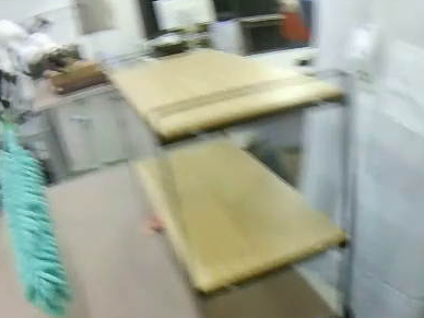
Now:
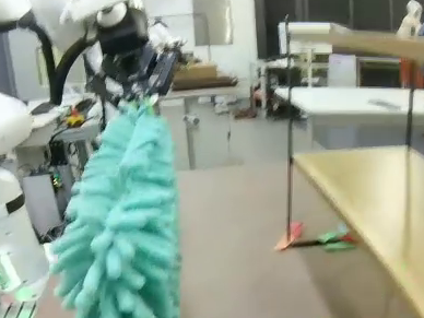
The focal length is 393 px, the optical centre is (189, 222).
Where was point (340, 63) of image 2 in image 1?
[220, 32]
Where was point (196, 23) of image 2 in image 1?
[77, 14]
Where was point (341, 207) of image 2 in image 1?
[159, 201]
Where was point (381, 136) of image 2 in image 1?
hidden
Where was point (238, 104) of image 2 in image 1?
hidden
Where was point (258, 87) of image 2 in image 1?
hidden
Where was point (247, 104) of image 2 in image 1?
hidden
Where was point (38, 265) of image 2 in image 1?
out of view
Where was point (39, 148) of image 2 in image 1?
out of view
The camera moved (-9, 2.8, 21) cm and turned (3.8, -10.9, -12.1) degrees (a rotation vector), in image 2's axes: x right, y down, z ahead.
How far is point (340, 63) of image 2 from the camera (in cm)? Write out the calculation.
Match in image 1: (220, 32)
Lens distortion: too large to triangulate
Estimated depth ≈ 443.5 cm
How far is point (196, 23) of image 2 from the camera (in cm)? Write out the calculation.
Match in image 1: (77, 14)
Lens distortion: too large to triangulate
Estimated depth ≈ 514.7 cm
